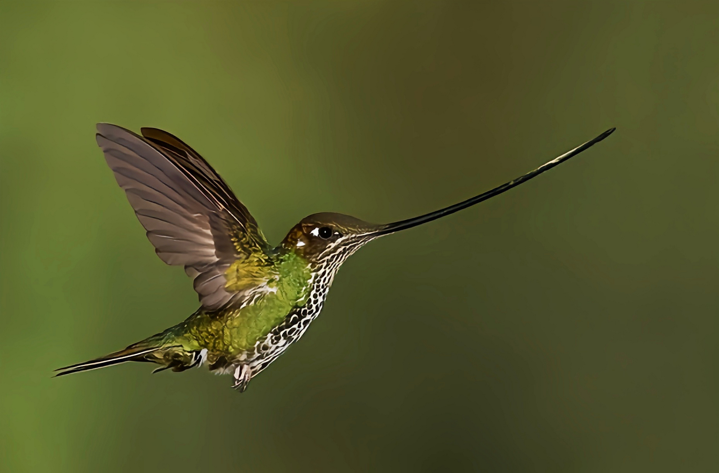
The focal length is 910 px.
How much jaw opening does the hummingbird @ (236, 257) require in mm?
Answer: 85
